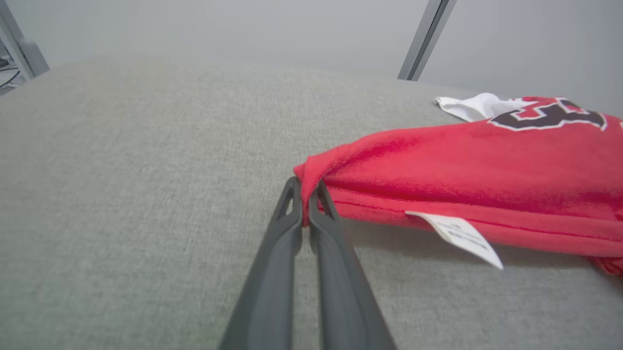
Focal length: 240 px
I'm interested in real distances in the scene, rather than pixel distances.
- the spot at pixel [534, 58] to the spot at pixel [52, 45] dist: 126.8 cm
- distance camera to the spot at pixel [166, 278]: 11.2 cm
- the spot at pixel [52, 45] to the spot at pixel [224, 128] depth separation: 38.0 cm
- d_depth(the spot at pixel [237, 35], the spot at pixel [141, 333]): 47.6 cm
